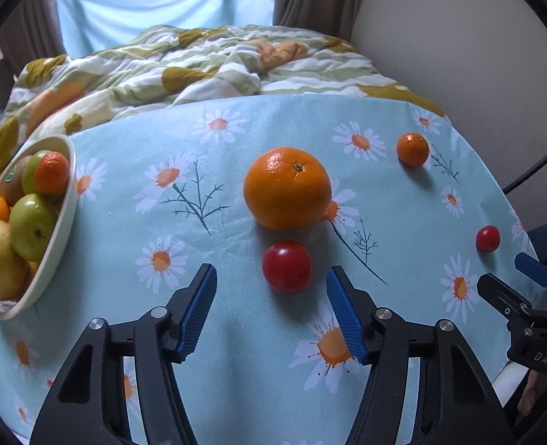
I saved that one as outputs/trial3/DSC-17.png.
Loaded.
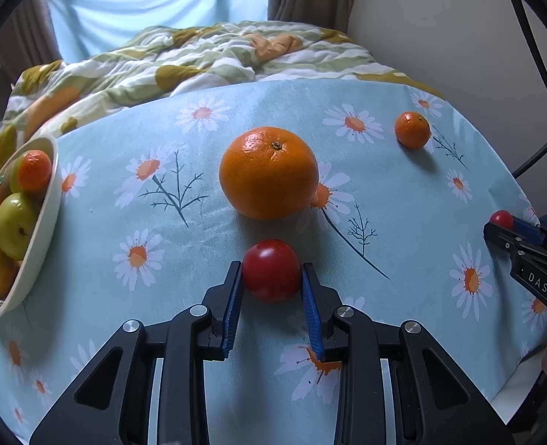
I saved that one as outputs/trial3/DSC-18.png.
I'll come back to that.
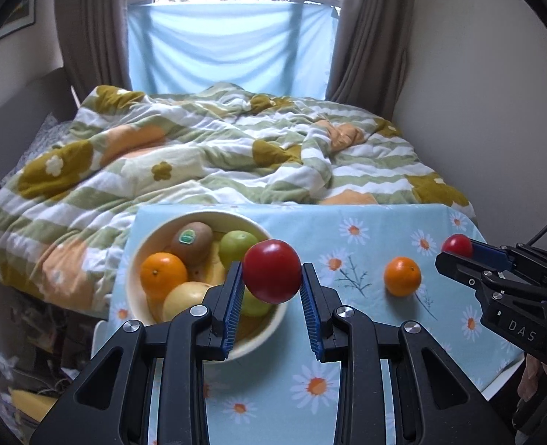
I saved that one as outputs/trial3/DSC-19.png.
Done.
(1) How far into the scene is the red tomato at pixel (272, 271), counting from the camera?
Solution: 10.5cm
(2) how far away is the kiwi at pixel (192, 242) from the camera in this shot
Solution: 26.3cm
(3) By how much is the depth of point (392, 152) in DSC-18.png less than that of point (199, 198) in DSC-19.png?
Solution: 37.1cm
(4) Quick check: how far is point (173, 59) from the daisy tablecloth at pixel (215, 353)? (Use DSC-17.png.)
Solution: 91.5cm
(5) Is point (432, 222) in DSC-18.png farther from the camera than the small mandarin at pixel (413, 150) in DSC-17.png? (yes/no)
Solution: no
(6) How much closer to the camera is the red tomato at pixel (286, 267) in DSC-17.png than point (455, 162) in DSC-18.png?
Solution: 6.0cm
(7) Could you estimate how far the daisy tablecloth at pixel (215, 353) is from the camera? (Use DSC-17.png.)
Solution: 12.1cm
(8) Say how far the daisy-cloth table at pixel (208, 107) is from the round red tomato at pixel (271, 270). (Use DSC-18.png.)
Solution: 17.2cm
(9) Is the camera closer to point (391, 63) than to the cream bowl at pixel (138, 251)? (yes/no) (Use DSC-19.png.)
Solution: no
